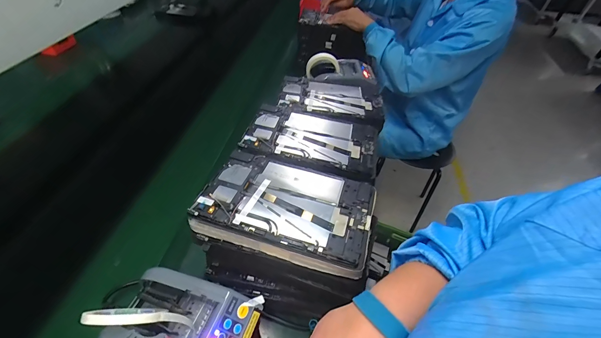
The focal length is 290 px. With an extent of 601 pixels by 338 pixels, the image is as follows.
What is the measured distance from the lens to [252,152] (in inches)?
19.93

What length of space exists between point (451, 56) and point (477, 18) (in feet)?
0.371

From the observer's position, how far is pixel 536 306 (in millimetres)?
174

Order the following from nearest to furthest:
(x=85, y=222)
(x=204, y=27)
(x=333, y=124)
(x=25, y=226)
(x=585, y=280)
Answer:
(x=585, y=280) < (x=333, y=124) < (x=25, y=226) < (x=85, y=222) < (x=204, y=27)

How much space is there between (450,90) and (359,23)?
38.0cm

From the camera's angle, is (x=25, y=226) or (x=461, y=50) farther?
(x=25, y=226)

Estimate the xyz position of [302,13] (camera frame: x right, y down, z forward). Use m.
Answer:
(0.008, -0.567, 1.076)

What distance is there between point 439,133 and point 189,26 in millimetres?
1211

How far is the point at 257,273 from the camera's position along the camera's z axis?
1.443ft

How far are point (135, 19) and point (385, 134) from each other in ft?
4.167

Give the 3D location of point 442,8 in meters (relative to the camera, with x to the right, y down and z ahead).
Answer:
(0.457, -0.517, 0.950)

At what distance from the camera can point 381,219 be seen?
63.48 inches

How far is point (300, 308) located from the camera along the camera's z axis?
479mm

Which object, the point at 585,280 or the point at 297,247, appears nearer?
the point at 585,280

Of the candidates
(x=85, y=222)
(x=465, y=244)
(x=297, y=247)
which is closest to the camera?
(x=465, y=244)

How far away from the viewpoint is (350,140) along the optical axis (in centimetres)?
56.9

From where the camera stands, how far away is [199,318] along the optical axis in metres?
0.390

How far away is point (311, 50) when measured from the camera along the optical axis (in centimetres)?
108.1

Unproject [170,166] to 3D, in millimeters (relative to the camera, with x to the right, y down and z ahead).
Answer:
(-585, -12, 1329)

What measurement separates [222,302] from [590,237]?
0.366 m

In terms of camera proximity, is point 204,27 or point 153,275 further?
point 204,27

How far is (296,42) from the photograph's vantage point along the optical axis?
1.082m

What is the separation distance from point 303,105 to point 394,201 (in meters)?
1.066
